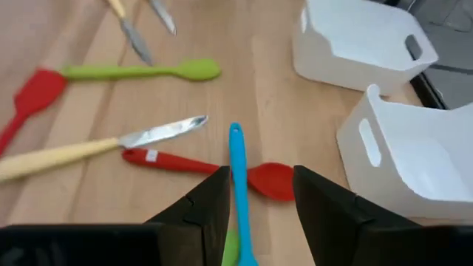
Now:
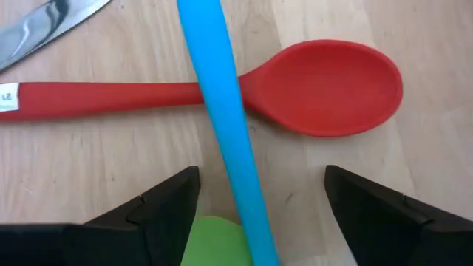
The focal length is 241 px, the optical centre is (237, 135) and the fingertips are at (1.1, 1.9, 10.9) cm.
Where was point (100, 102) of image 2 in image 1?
[189, 166]
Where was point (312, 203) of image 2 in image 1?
[268, 230]
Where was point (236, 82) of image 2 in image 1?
[245, 171]
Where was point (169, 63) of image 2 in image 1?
[215, 156]
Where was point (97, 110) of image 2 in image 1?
[186, 169]
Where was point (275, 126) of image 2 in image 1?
[256, 194]
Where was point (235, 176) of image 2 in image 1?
[241, 206]
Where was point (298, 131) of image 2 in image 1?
[266, 196]
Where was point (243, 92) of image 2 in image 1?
[247, 175]
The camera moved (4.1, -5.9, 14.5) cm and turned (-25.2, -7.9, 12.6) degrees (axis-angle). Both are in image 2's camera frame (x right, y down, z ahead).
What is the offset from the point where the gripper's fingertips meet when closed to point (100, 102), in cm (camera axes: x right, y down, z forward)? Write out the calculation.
In image 1: (189, 166)
Lens distortion: small
With the camera's turn undone = (189, 166) rotated by (25.2, 7.9, -12.6) degrees = (218, 65)
Shift in x = 218 - 100 = 118 px
Pixels from centre = 218 - 237 = -19 px
Depth = (focal length * move right - pixels from centre * move ahead) / shift = (241 * 4.1 - (-19) * 14.5) / 118 = (988.1 - (-275.5)) / 118 = 1263.6 / 118 = 10.7 cm
Right of the camera = (x - centre x) * depth / focal length = (100 - 237) * 10.7 / 241 = -6.1 cm
Down from the camera = (y - centre y) * depth / focal length = (102 - 135) * 10.7 / 241 = -1.5 cm
From the fingertips = (right, down, depth) - fingertips = (-6.1, -1.5, 10.7) - (1.1, 1.9, 10.9) = (-7.2, -3.4, -0.2) cm
Would the fingertips close on that exact spot? no
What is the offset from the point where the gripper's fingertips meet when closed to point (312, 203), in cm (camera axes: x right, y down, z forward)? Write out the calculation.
In image 1: (268, 230)
Lens distortion: small
With the camera's turn undone = (268, 230) rotated by (25.2, 7.9, -12.6) degrees = (308, 109)
Shift in y = 109 - 203 = -94 px
Pixels from centre = 109 - 135 = -26 px
Depth = (focal length * move down - pixels from centre * move ahead) / shift = (241 * (-5.9) - (-26) * 14.5) / (-94) = (-1421.9 - (-377)) / (-94) = -1044.9 / (-94) = 11.1 cm
Right of the camera = (x - centre x) * depth / focal length = (312 - 237) * 11.1 / 241 = 3.5 cm
Down from the camera = (y - centre y) * depth / focal length = (203 - 135) * 11.1 / 241 = 3.1 cm
From the fingertips = (right, down, depth) - fingertips = (3.5, 3.1, 11.1) - (1.1, 1.9, 10.9) = (2.4, 1.2, 0.2) cm
Would the fingertips close on that exact spot? maybe
